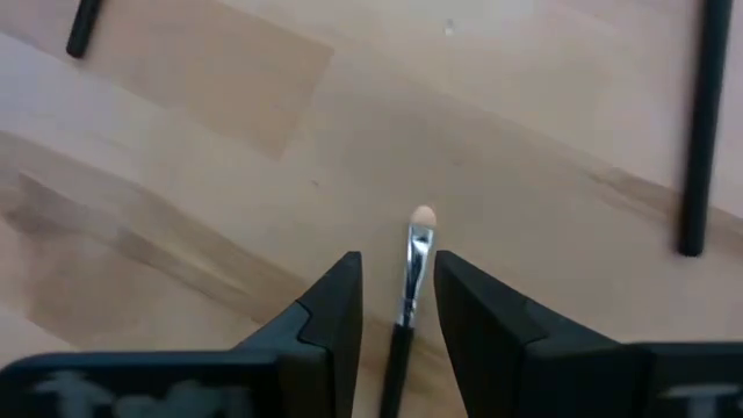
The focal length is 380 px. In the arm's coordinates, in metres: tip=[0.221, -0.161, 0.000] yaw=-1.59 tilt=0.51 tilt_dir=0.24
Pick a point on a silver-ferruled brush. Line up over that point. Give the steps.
Silver-ferruled brush: at (409, 279)
Where the gripper would land: (407, 268)
Gap right in the image ≈ 0.000 m
Gap up in the image ≈ -0.004 m
Image right, in the arm's axes = (cos(yaw), sin(yaw)) = (cos(-1.59), sin(-1.59)) = (-0.019, -1.000)
Image up, in the arm's axes = (-sin(yaw), cos(yaw)) = (1.000, -0.019)
Move = gap right × image right + gap up × image up = 0.000 × (-0.019, -1.000) + (-0.004) × (1.000, -0.019) = (-0.004, 0.000) m
New position = tip + move = (0.221, -0.161) + (-0.004, 0.000) = (0.217, -0.161) m
Length of the move = √((-0.004)² + 0.000²) = 0.004 m
Lined up already (within 0.02 m)? 0.004 < 0.02, so yes
